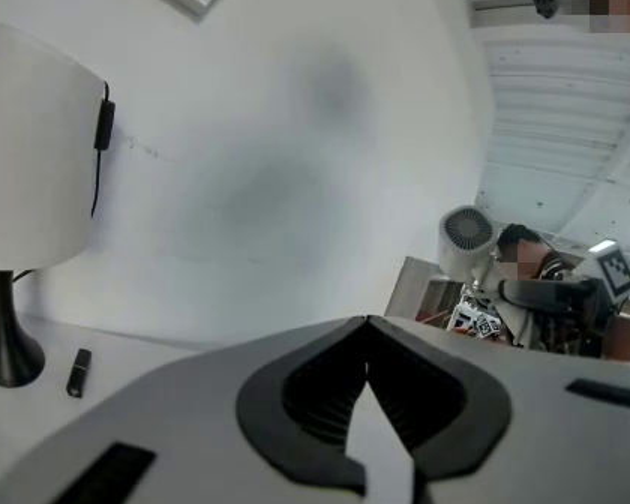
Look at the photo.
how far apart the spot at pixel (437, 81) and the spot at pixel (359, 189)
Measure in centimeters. Approximately 63.6 centimeters.
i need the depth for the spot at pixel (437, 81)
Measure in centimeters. Roughly 67.0 centimeters from the viewpoint.
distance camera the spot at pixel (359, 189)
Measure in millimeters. About 610 millimeters from the camera.
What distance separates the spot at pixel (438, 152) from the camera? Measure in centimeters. It's about 84.1 centimeters away.
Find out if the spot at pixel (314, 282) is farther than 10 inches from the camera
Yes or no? Yes
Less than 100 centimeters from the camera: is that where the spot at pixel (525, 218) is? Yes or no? No
